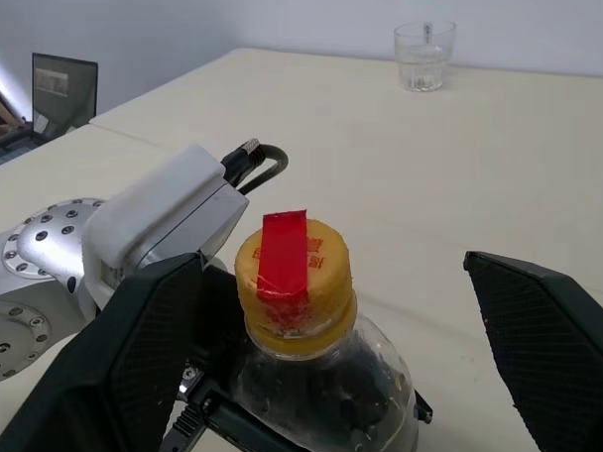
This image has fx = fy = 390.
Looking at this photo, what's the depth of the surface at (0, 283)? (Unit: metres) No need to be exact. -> 0.17
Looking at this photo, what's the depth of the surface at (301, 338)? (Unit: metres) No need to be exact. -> 0.09
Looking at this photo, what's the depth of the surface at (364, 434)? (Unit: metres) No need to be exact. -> 0.12
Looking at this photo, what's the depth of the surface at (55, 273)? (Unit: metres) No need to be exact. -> 0.17
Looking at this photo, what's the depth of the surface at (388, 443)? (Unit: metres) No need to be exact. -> 0.12
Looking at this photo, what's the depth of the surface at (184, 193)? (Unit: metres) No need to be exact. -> 0.11
